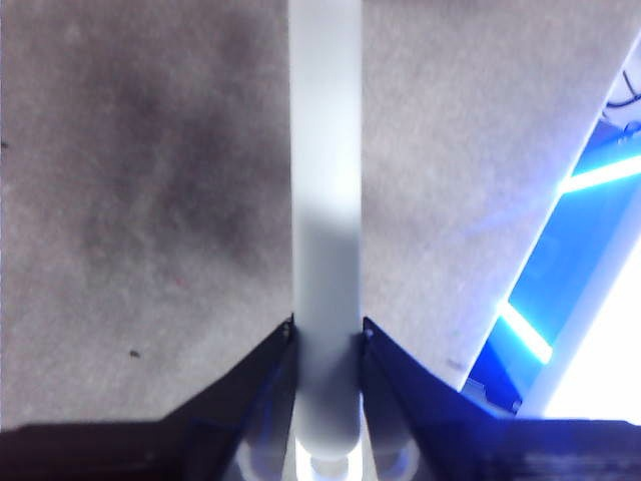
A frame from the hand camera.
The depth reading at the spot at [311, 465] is 0.121 m.
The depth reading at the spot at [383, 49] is 0.211 m.
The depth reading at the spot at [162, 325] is 0.228 m.
